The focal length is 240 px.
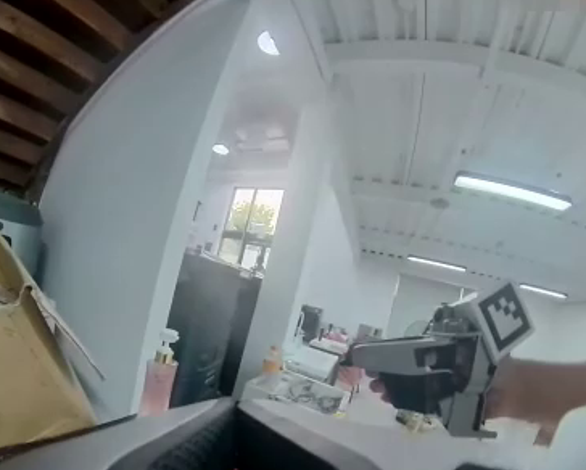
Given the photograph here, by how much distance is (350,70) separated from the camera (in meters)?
1.613

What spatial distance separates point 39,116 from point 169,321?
174.1 centimetres

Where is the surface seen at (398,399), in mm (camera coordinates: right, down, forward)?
(127, 175, 230)

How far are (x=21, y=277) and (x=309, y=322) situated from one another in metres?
4.706

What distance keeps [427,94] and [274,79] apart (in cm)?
119.8

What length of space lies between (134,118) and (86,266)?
2.744 feet

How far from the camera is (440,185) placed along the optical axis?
3.034 metres

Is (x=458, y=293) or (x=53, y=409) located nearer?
(x=53, y=409)

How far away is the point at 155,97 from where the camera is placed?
1.088 m

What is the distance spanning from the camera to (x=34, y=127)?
106.8cm

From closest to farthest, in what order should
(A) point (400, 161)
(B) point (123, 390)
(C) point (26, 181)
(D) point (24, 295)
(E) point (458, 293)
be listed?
(D) point (24, 295), (B) point (123, 390), (C) point (26, 181), (A) point (400, 161), (E) point (458, 293)

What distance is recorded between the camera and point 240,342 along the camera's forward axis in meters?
1.521

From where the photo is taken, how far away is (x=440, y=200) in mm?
2629

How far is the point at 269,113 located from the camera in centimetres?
211.9

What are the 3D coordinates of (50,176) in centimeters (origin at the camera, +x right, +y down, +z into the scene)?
(-204.7, -64.0, 149.0)

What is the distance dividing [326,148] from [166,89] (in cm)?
108.0

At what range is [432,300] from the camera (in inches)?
217.52

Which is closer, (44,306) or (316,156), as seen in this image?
(44,306)

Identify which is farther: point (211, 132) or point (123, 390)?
point (211, 132)

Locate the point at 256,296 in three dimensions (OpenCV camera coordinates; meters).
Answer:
(-0.241, 0.423, 1.615)

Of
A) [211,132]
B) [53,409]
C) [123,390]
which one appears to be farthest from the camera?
[211,132]

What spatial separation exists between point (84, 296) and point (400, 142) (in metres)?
2.950

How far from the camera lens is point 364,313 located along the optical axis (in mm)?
5736
